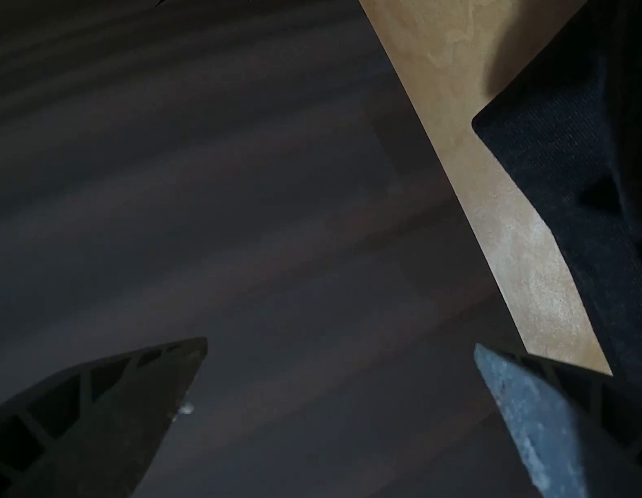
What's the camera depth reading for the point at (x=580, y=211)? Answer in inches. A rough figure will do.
6 inches
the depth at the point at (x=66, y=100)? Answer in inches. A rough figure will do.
27 inches
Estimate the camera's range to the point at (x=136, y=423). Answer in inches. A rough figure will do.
3 inches
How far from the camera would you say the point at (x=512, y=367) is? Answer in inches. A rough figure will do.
3 inches
